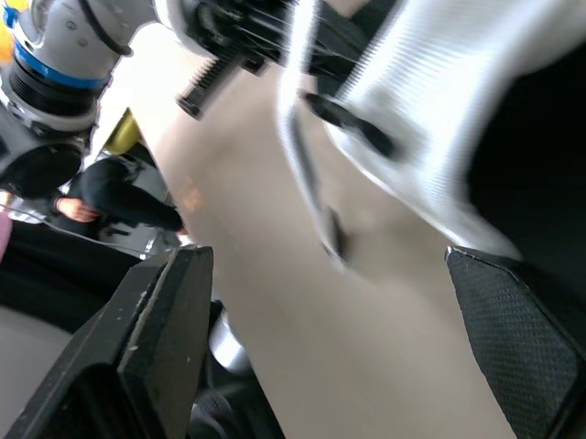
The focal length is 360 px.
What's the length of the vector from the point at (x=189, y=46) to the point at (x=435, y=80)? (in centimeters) 14.6 cm.
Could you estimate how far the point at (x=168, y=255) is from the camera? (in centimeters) 8.3 cm.
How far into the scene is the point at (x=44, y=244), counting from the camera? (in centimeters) 84.7 cm.
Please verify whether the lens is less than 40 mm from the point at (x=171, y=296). No.
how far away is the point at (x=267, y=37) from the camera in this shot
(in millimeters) 153 mm.
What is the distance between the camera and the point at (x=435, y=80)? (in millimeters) 89 mm.
